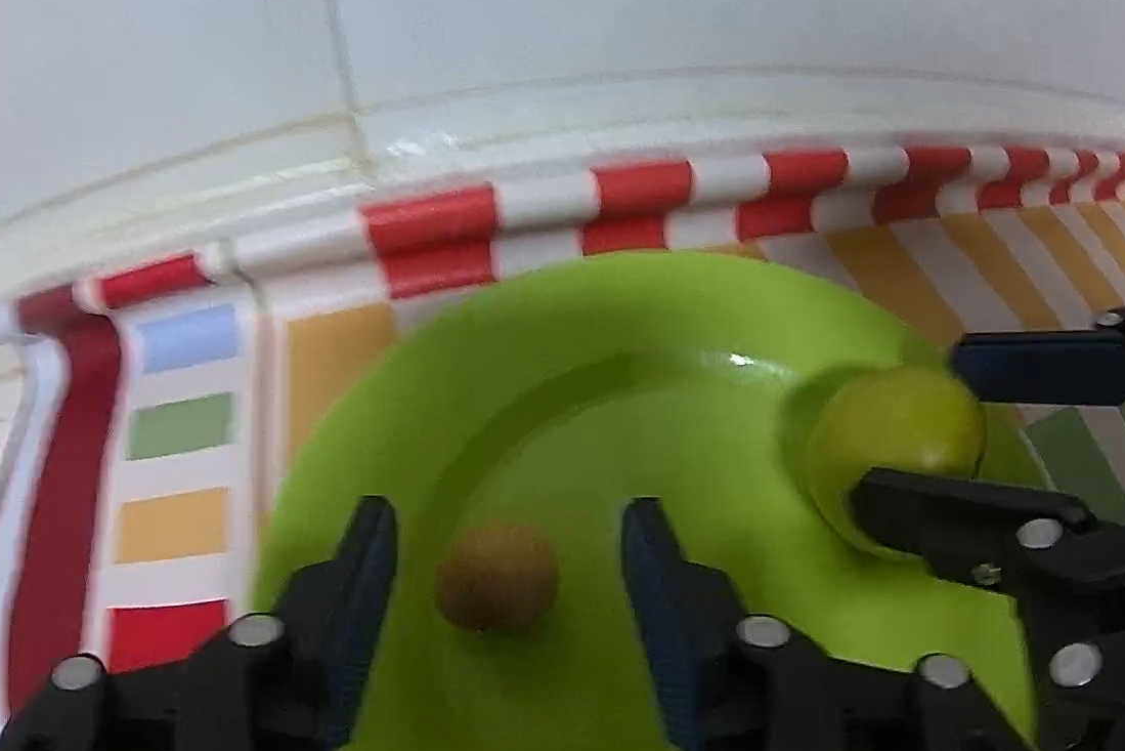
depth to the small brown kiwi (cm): 12.9
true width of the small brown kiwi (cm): 2.7
